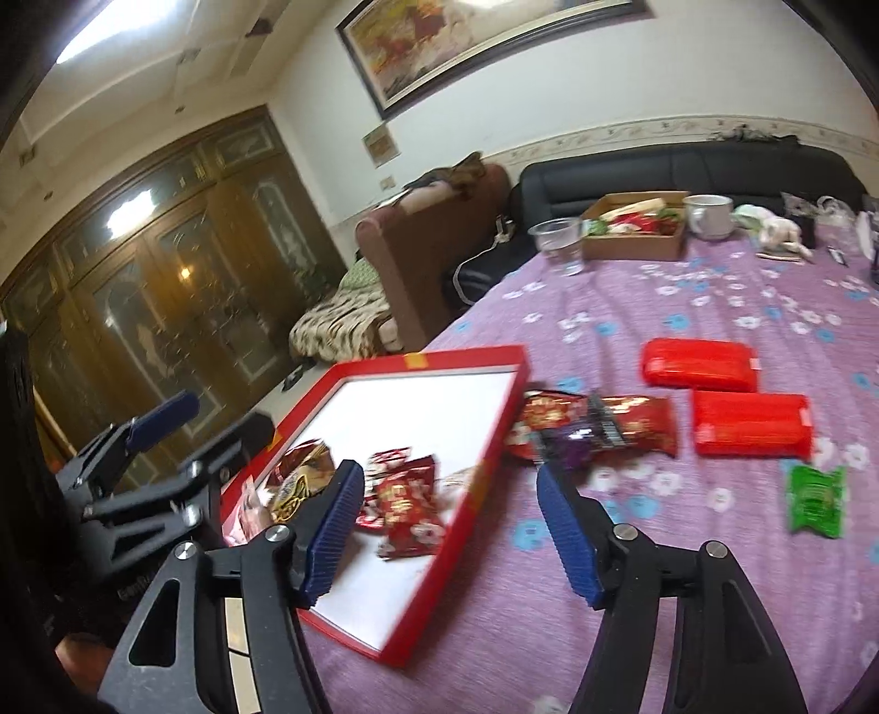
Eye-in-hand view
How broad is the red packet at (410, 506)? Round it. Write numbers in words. four centimetres
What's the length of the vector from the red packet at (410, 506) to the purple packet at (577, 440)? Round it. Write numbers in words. eleven centimetres
